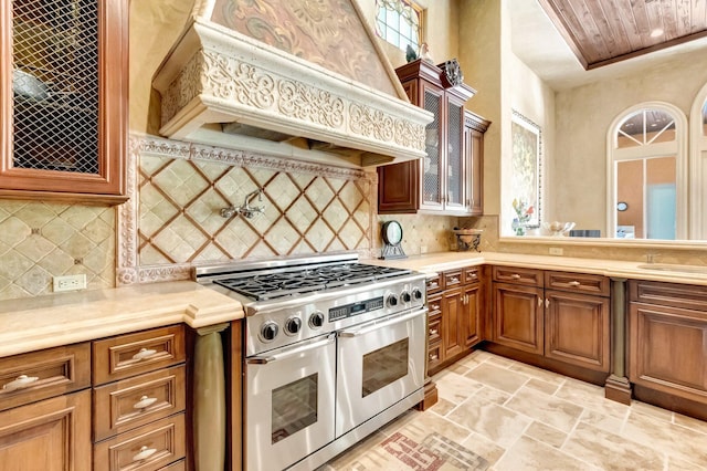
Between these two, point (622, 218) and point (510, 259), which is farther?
point (622, 218)

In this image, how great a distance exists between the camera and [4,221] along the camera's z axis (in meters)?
1.45

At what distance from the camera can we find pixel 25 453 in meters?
1.06

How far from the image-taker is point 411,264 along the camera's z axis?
2.64m

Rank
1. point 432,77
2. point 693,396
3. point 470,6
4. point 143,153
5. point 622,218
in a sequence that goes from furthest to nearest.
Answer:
point 622,218 → point 470,6 → point 432,77 → point 693,396 → point 143,153

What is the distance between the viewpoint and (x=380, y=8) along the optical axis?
3363 millimetres

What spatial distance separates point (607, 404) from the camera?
238 cm

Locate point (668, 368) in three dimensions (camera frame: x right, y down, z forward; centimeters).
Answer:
(214, 90, 224)

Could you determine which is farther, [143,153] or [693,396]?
[693,396]

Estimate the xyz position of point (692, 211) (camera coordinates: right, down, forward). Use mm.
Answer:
(4681, -328, 4578)

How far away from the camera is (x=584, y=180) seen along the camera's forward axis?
542cm

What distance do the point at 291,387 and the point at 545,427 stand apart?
1.68m

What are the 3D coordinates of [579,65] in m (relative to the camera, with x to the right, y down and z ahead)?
(3.28, -2.46, 4.81)

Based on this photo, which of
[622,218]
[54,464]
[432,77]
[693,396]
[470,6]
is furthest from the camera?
[622,218]

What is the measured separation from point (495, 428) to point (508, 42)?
4.05m

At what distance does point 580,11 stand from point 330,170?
3.59 metres

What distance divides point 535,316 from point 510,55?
124 inches

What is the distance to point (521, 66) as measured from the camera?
4.82m

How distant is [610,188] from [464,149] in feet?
11.0

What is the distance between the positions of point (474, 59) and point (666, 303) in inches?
125

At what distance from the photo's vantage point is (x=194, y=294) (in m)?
1.56

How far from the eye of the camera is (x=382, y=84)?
213 centimetres

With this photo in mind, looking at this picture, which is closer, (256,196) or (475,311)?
(256,196)
